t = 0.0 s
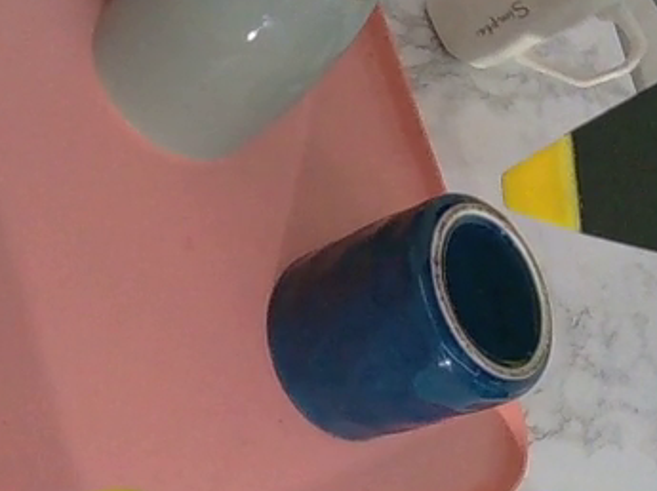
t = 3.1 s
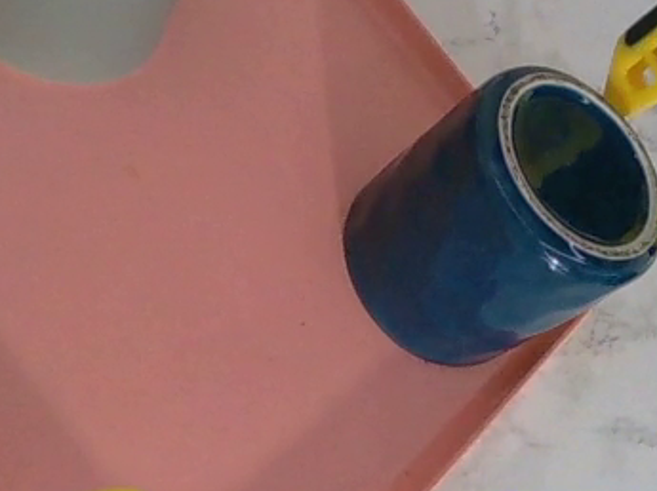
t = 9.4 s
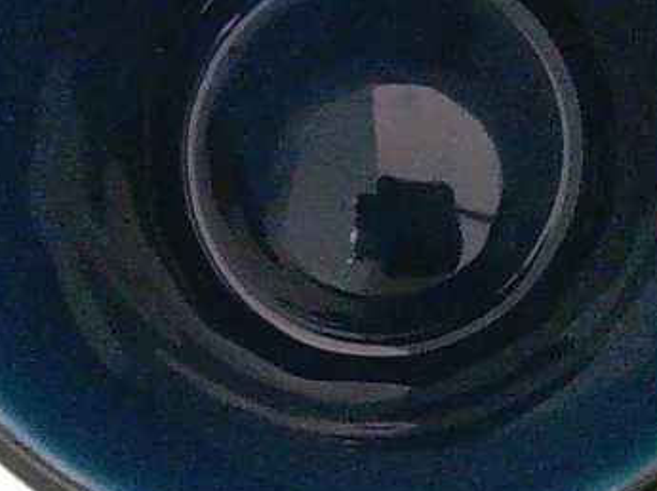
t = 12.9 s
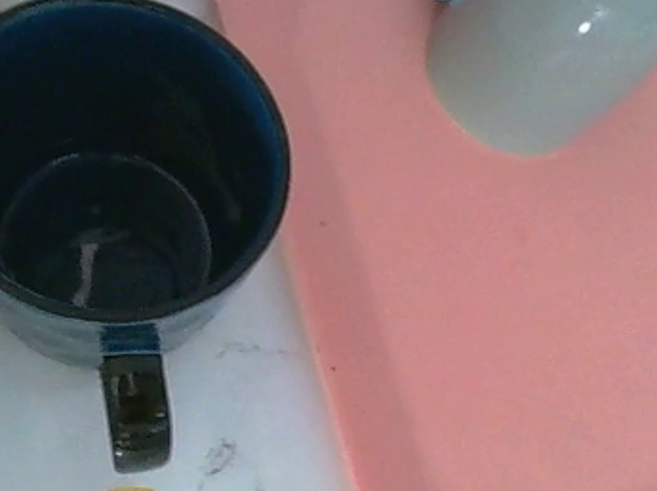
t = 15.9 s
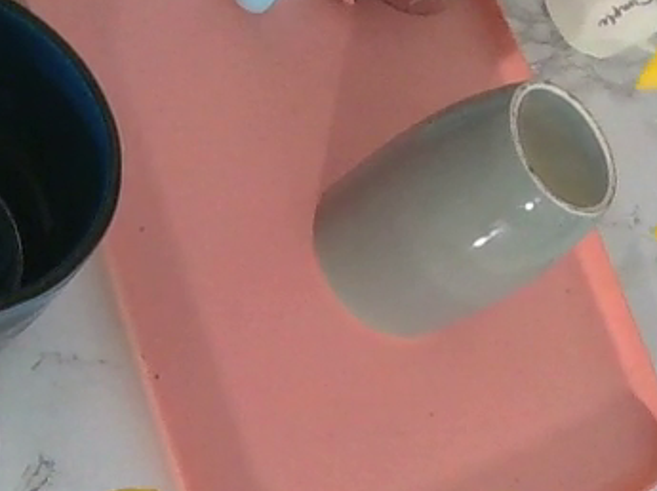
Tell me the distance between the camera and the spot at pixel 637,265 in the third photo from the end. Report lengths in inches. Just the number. 4.0
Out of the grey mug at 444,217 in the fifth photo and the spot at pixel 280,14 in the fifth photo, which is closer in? grey mug at 444,217 in the fifth photo
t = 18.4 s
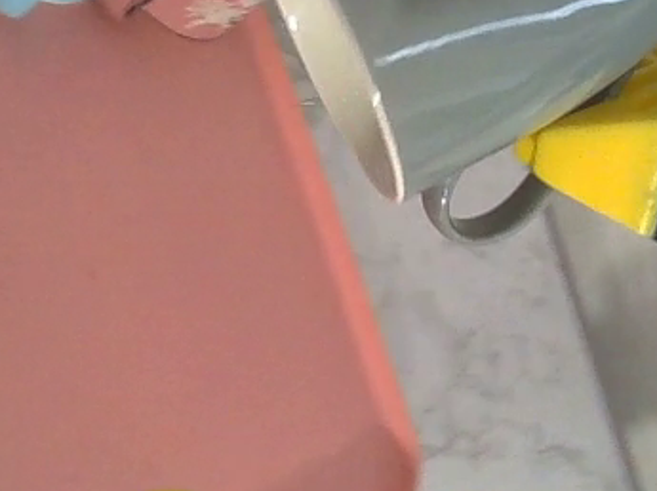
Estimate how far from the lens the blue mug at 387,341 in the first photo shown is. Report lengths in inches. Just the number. 10.6
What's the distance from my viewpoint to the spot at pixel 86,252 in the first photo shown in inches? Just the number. 10.7
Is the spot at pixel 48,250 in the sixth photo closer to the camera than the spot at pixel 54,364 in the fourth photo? no
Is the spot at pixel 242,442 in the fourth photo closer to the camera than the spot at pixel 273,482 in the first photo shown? yes
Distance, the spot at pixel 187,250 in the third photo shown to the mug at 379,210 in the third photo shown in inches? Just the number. 1.4
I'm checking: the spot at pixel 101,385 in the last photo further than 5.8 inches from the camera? yes
